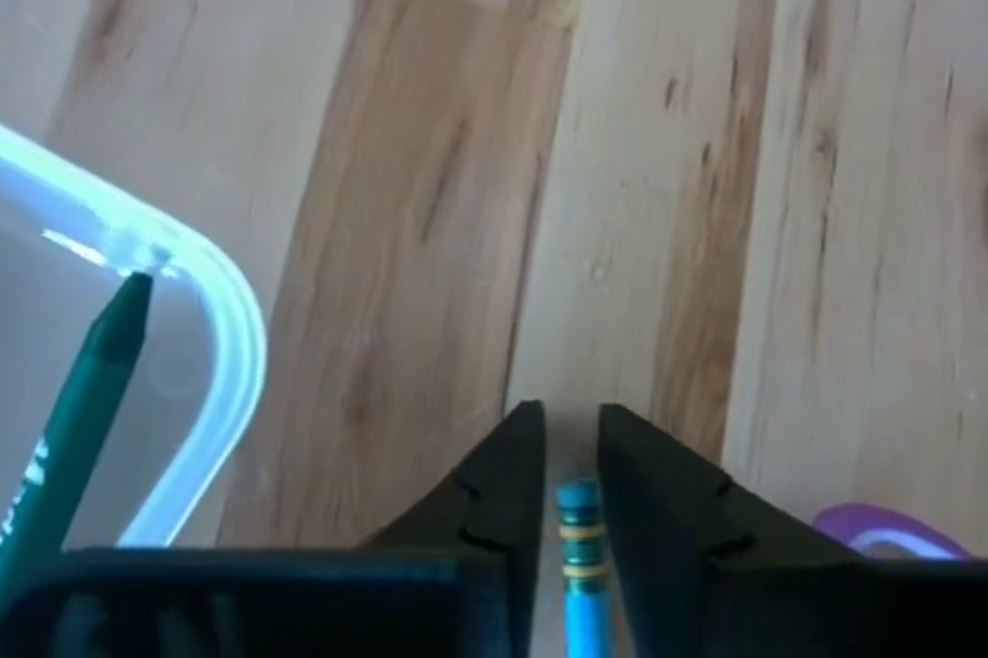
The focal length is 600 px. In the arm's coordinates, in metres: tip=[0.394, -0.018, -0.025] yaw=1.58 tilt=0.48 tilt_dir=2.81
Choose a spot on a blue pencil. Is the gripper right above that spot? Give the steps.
Blue pencil: at (577, 547)
Spot straight below the gripper: (572, 435)
Gap right in the picture ≈ 0.000 m
Gap up in the picture ≈ -0.021 m
Picture right, in the arm's axes = (cos(yaw), sin(yaw)) = (cos(1.58), sin(1.58)) = (-0.009, 1.000)
Picture up, in the arm's axes = (-sin(yaw), cos(yaw)) = (-1.000, -0.009)
Move = gap right · picture right + gap up · picture up = 0.000 · (-0.009, 1.000) + (-0.021) · (-1.000, -0.009) = (0.021, 0.000) m
New position = tip + move = (0.394, -0.018) + (0.021, 0.000) = (0.415, -0.018) m
Distance to move = √(0.021² + 0.000²) = 0.021 m
Lined up (within 0.02 m)? 0.021 ≥ 0.02, so no
